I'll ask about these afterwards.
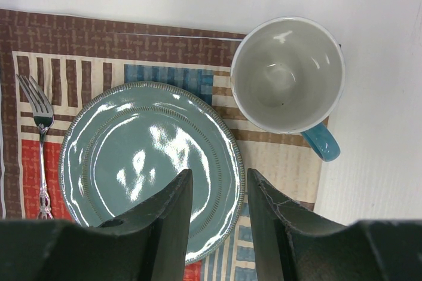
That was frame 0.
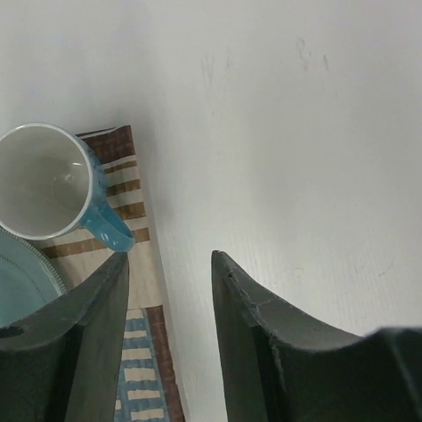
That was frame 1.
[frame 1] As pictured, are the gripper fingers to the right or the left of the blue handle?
right
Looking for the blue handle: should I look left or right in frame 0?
right
